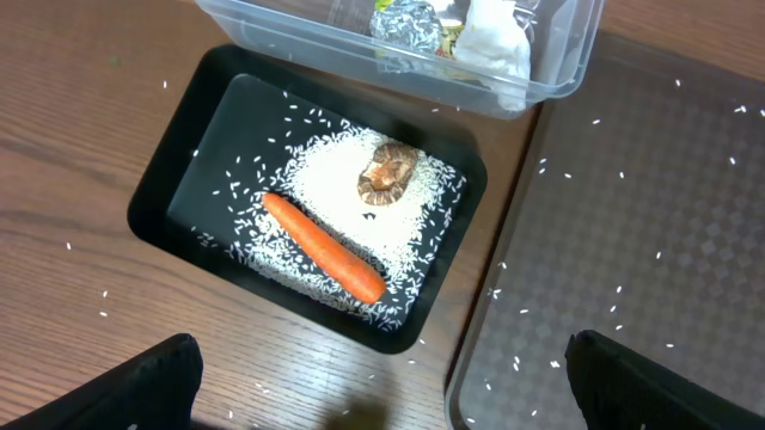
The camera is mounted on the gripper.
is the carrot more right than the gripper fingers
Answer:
nope
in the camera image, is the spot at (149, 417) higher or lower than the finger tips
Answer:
lower
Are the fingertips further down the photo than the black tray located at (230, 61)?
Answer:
yep
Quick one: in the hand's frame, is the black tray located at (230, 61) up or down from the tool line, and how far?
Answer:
up by 4.3 cm
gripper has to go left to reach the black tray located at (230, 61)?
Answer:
yep
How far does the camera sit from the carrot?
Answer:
33.8 cm
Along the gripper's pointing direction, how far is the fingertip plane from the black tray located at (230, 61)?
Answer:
31.9 cm
